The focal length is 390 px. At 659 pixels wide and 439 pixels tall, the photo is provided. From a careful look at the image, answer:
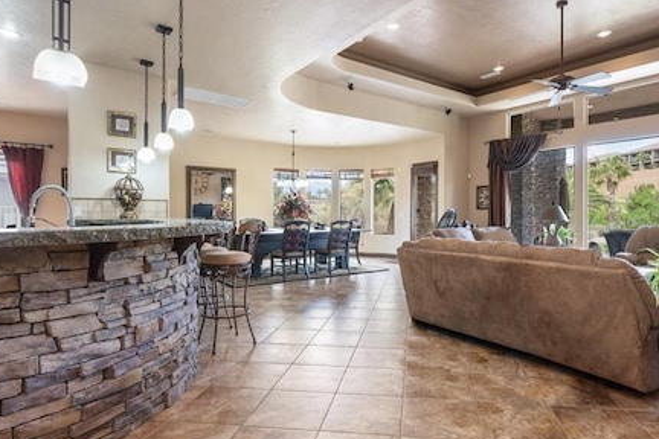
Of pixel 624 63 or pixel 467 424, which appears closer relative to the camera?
pixel 467 424

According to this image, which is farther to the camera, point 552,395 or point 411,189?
point 411,189

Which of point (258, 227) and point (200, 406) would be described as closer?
point (200, 406)

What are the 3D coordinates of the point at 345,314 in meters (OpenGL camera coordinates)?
(0.21, -1.10, -4.57)

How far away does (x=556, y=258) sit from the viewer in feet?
8.96

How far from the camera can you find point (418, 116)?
8.10 meters

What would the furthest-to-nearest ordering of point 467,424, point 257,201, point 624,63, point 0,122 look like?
1. point 257,201
2. point 0,122
3. point 624,63
4. point 467,424

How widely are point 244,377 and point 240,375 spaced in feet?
0.16

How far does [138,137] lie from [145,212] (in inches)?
40.0

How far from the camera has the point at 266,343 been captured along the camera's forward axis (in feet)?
12.0

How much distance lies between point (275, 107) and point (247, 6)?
329 cm

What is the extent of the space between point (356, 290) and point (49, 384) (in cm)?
446

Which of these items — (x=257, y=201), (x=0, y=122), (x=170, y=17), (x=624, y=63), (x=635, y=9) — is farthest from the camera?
(x=257, y=201)

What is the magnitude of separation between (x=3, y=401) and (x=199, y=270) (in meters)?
1.66

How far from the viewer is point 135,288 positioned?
2.29 meters

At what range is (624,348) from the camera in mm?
2357

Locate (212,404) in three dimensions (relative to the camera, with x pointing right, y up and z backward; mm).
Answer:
(-708, -1153, -2547)

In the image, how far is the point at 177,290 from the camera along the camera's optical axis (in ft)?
8.81

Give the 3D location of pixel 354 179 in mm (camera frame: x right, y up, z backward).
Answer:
(763, 1135, -10866)

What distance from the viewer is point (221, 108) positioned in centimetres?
703

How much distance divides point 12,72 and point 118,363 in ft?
17.1

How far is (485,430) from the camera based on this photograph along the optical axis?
6.86ft

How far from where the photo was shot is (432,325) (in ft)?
13.1
